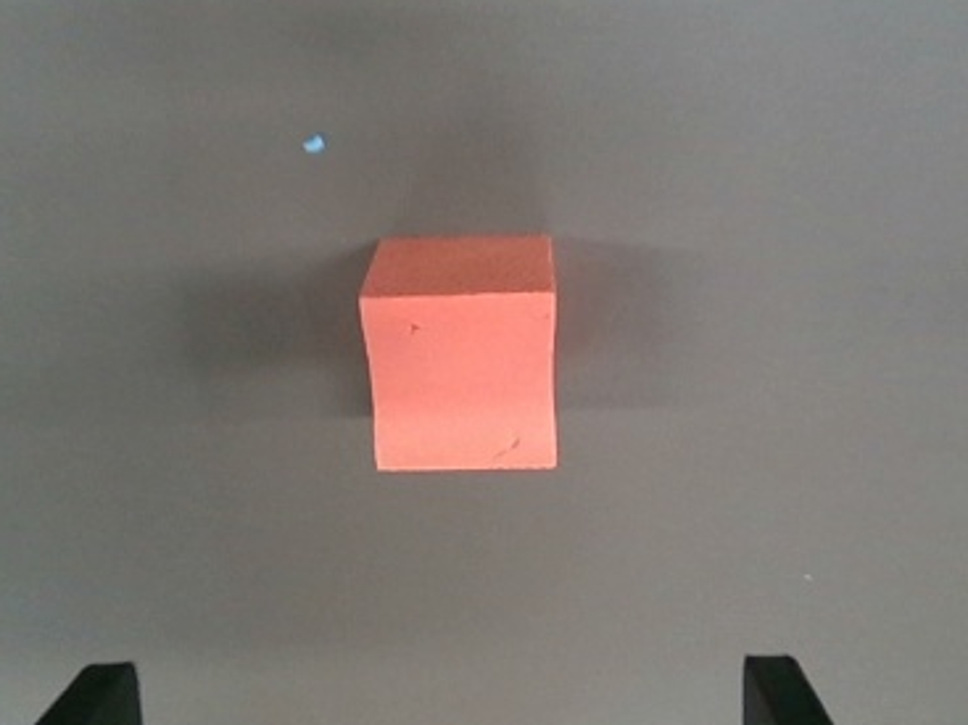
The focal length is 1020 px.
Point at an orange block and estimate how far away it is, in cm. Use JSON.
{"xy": [460, 354], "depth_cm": 33.1}
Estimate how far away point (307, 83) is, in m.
0.356
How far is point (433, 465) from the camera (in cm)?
34.4
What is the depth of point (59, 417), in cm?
40.6
